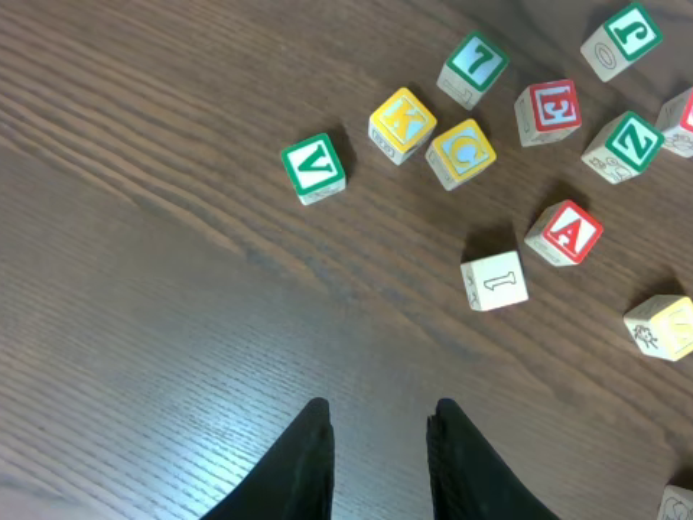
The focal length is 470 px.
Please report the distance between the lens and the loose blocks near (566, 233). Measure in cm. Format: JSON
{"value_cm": 27.3}
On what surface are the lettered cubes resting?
The lettered cubes are resting on a brown wood-grain surface.
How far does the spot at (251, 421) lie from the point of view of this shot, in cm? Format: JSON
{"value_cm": 29.9}
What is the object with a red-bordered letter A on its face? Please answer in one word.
Block
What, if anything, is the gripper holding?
The gripper is not holding anything.
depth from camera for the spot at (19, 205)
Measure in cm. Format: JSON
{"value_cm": 30.9}
